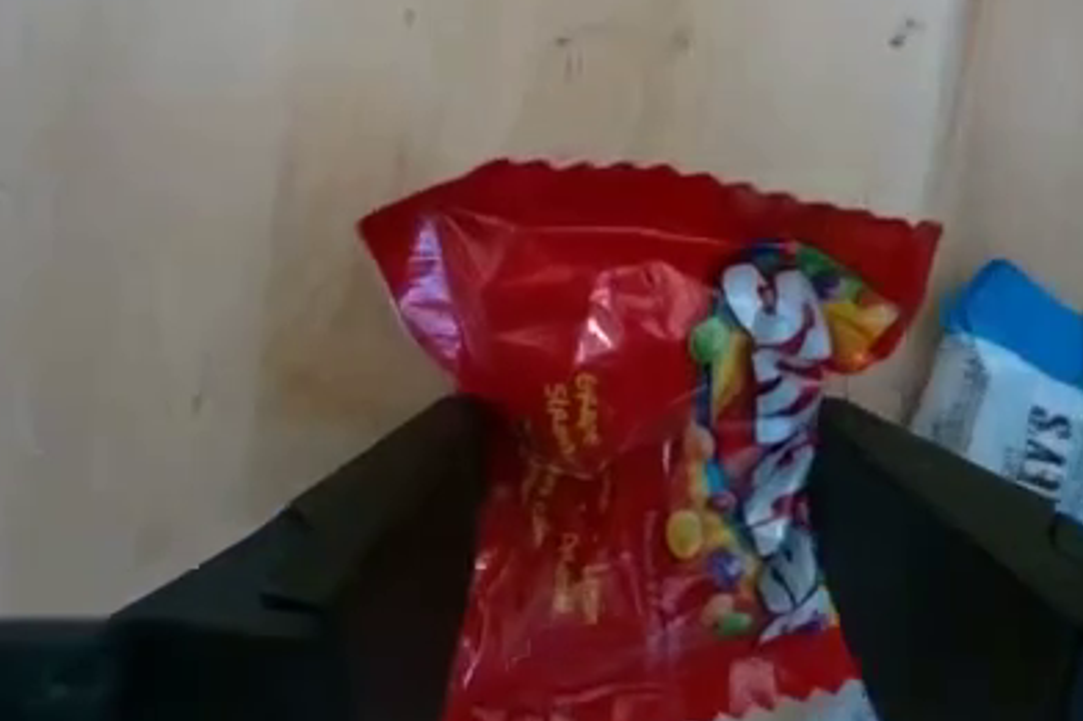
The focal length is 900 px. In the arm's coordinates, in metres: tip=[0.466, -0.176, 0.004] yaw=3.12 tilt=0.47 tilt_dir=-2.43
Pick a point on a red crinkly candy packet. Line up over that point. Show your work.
Red crinkly candy packet: at (636, 299)
Going straight down, the gripper lands at: (643, 435)
Gap right in the picture: about -0.008 m
Gap up in the picture: about 0.018 m
Picture right, in the arm's axes = (cos(yaw), sin(yaw)) = (cos(3.12), sin(3.12)) = (-1.000, 0.022)
Picture up, in the arm's axes = (-sin(yaw), cos(yaw)) = (-0.022, -1.000)
Move = gap right * picture right + gap up * picture up = -0.008 * (-1.000, 0.022) + 0.018 * (-0.022, -1.000) = (0.008, -0.018) m
Target = tip + move = (0.466, -0.176) + (0.008, -0.018) = (0.474, -0.194) m
Distance to move = sqrt(0.008^2 + (-0.018)^2) = 0.01970 m
Lined up to begin with (within 0.02 m)? 0.01970 < 0.02, so yes
